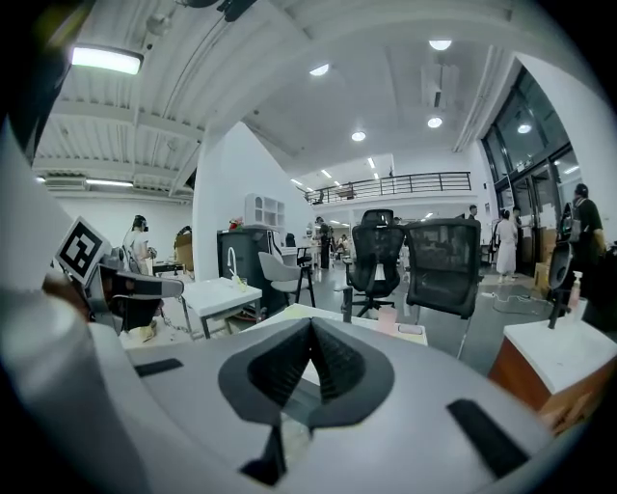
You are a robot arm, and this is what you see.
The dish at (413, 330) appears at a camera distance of 1.6 feet.
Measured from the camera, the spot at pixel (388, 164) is 18.8 feet away.
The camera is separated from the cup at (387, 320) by 1.7 feet.
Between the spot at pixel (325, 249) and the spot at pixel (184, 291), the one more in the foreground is the spot at pixel (184, 291).
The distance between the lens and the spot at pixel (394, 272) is 4.4 feet.
